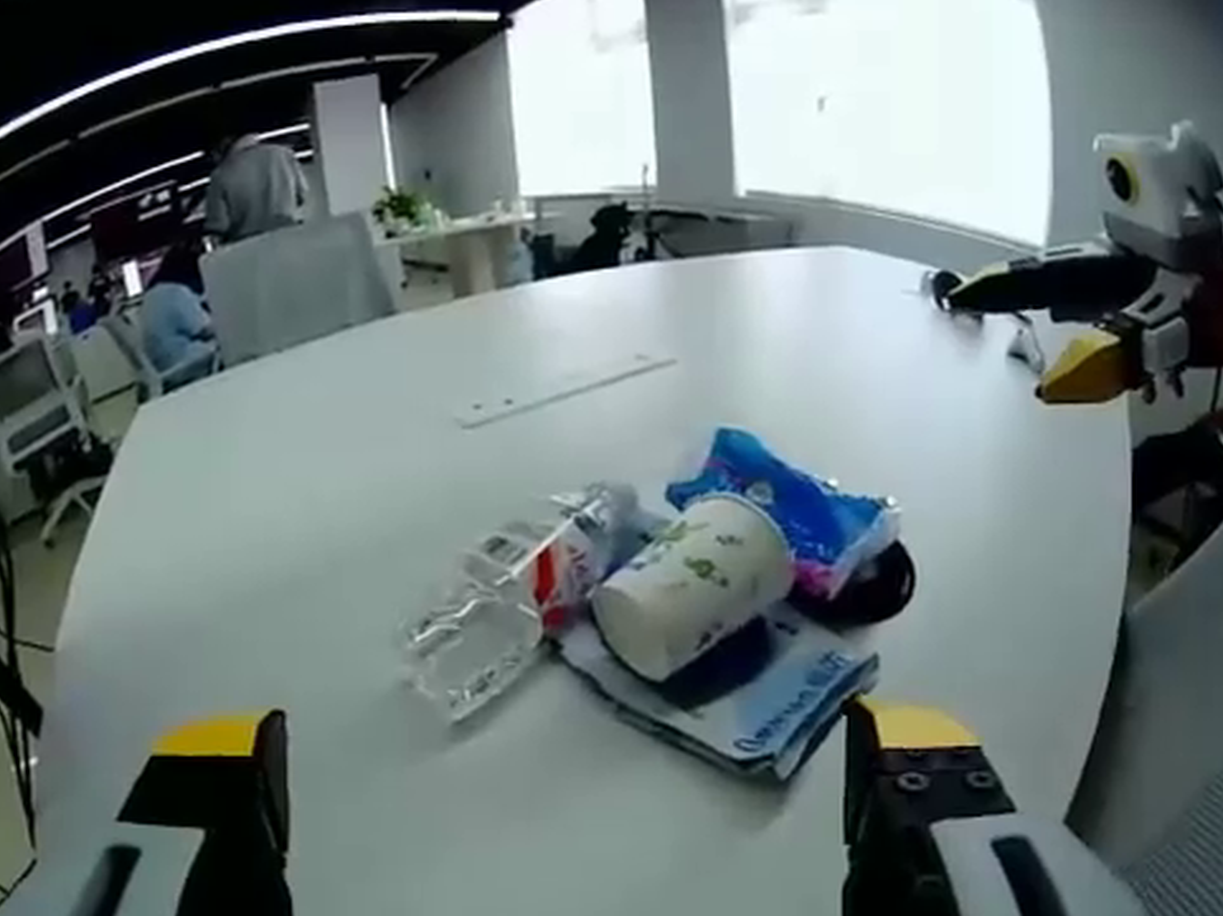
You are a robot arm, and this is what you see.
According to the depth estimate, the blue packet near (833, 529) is 28.4 cm from the camera.
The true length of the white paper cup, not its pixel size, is 9.9 cm.
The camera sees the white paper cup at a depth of 23.5 cm.
